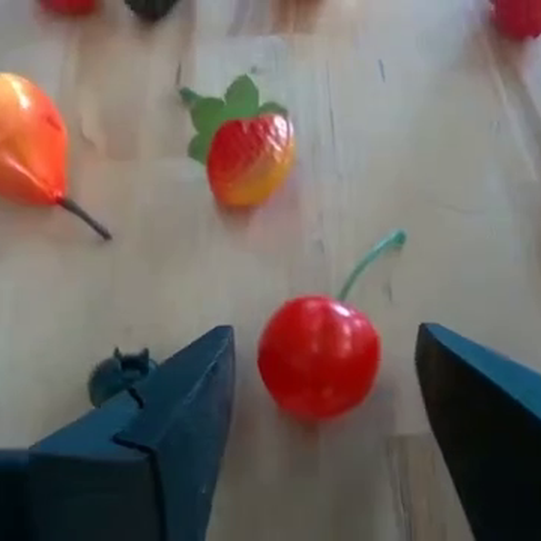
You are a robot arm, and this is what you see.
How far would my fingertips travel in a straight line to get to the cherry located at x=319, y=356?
The Euclidean distance from the gripper fingertips to the cherry located at x=319, y=356 is 12mm.
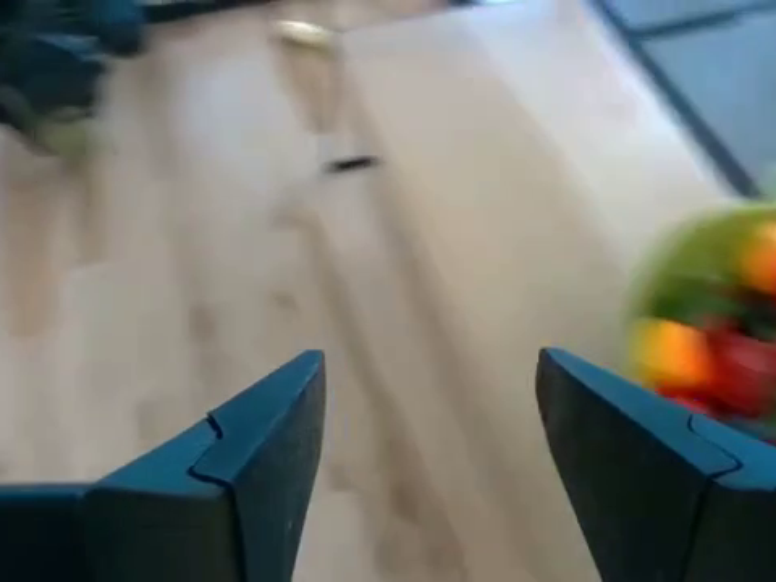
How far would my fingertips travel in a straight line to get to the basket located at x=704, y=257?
The Euclidean distance from the gripper fingertips to the basket located at x=704, y=257 is 185mm.
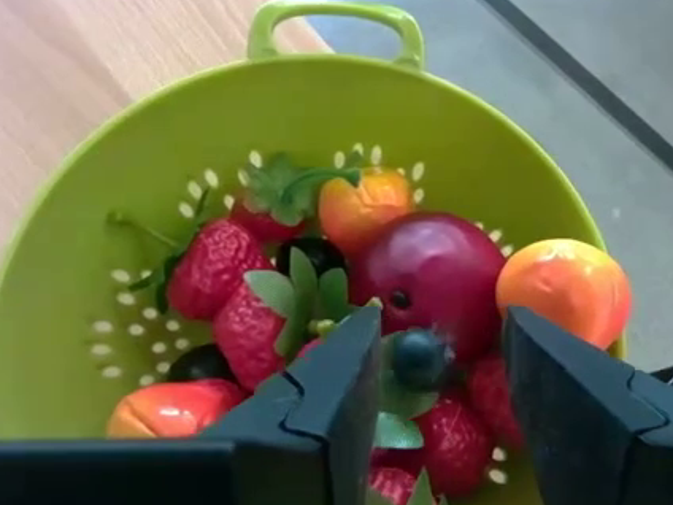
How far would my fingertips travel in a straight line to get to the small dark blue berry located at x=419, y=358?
The Euclidean distance from the gripper fingertips to the small dark blue berry located at x=419, y=358 is 14mm.
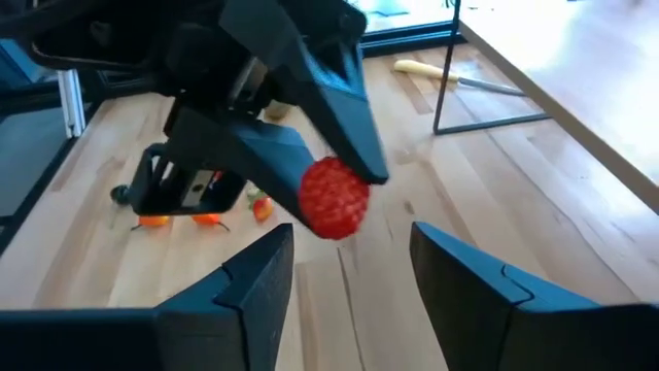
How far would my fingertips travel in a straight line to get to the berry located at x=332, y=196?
The Euclidean distance from the gripper fingertips to the berry located at x=332, y=196 is 22mm.
